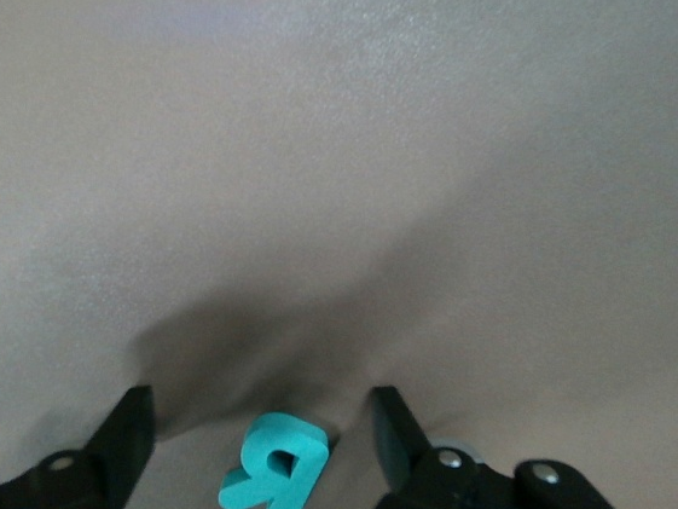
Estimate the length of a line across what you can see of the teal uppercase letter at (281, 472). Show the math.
Real size ≈ 2.5 cm
Endpoints: (241, 453), (312, 488)
Apparent size = √((312 − 241)² + (488 − 453)²) = 79 px
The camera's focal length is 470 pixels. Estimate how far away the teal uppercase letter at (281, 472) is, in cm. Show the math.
Depth = focal length × real size ÷ apparent size = 470 × 2.5 ÷ 79 = 14.9 cm
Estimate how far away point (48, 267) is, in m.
0.145
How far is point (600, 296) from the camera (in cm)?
13.9
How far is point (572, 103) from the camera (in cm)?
13.2
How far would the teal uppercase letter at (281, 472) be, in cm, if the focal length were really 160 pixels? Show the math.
Depth = focal length × real size ÷ apparent size = 160 × 2.5 ÷ 79 = 5.1 cm
